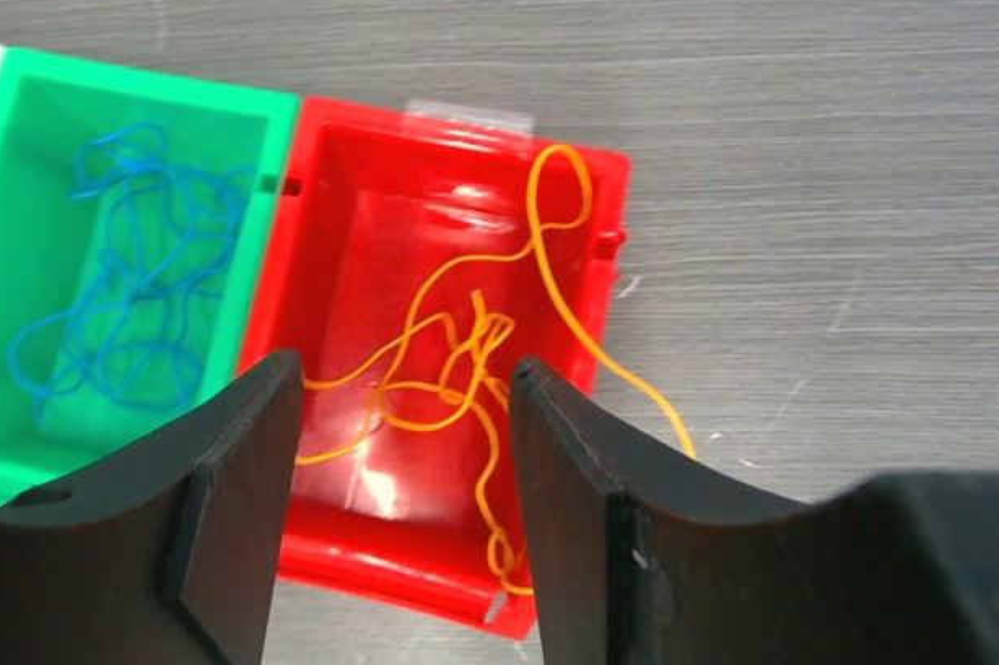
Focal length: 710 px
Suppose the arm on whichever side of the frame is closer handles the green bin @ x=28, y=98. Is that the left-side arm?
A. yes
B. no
A.
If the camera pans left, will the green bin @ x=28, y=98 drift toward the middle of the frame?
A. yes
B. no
A.
